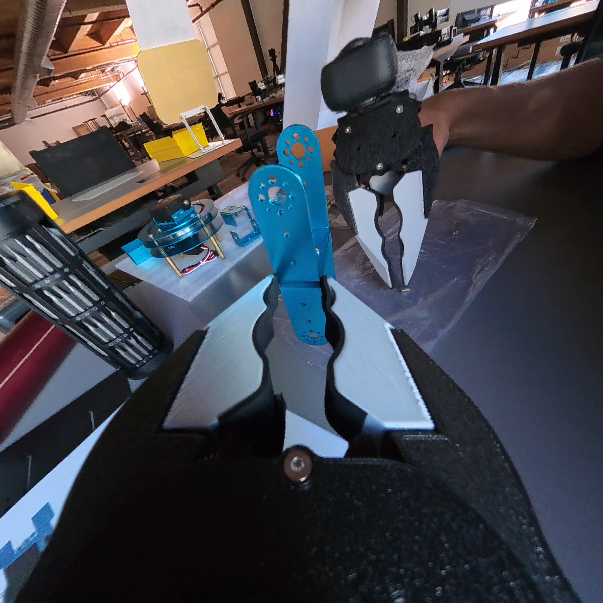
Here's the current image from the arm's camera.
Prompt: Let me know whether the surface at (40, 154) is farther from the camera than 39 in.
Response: yep

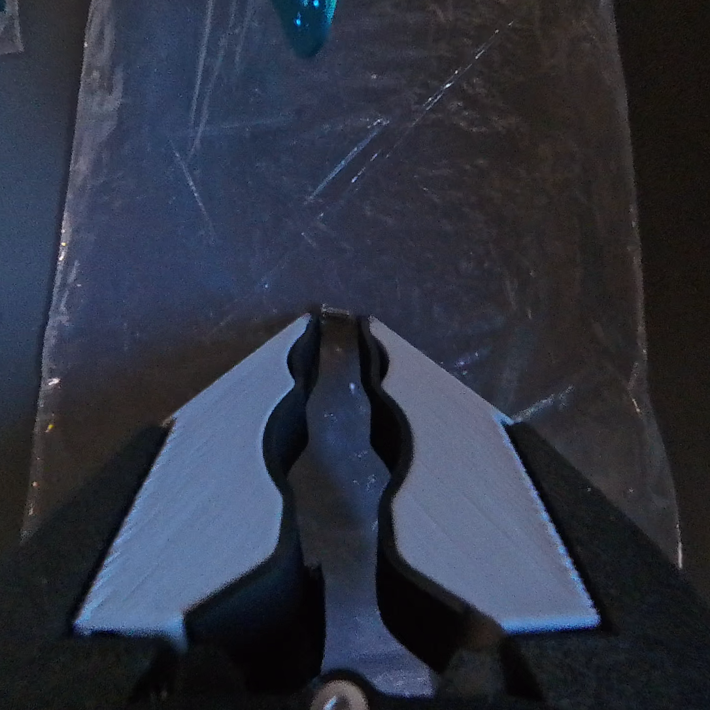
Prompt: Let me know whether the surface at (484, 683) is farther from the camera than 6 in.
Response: nope

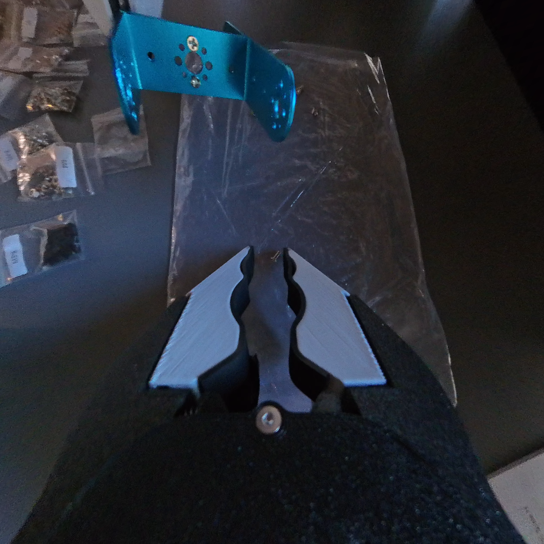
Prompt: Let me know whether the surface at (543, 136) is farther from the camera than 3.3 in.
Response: yep

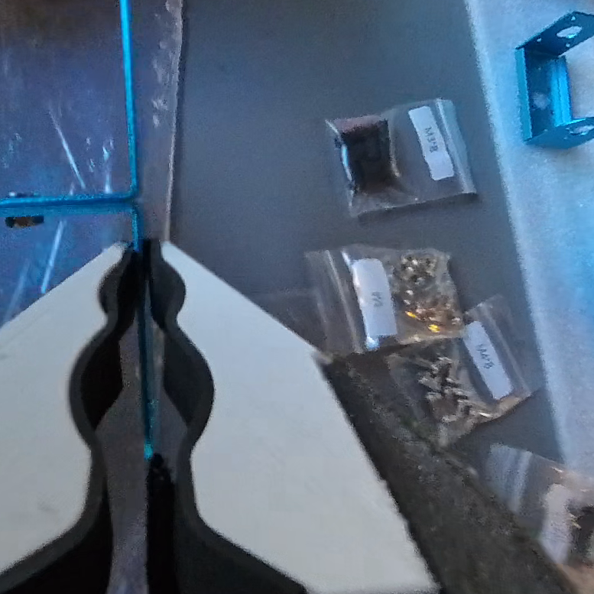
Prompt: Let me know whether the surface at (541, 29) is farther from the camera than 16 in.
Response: nope

